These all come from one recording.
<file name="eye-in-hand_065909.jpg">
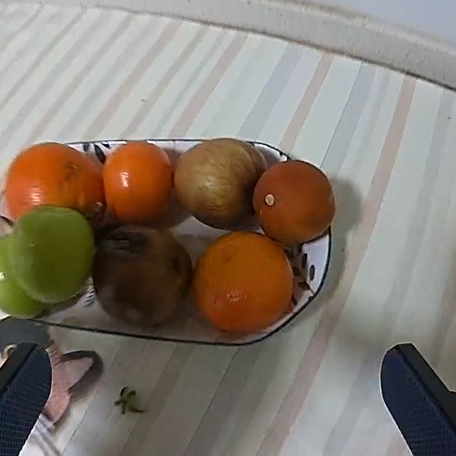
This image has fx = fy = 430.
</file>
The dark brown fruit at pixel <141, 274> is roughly 6.2 cm across.
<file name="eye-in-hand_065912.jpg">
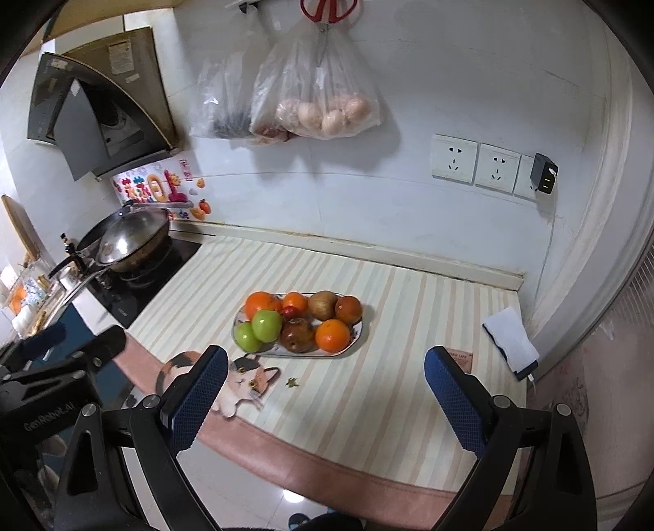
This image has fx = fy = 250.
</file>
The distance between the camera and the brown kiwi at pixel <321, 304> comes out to 49.3 cm.
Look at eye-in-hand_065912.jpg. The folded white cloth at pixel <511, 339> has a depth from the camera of 41.4 cm.
